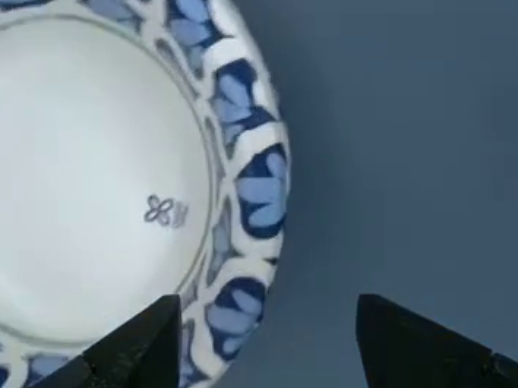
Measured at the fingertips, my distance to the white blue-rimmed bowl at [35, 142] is 12.1cm.
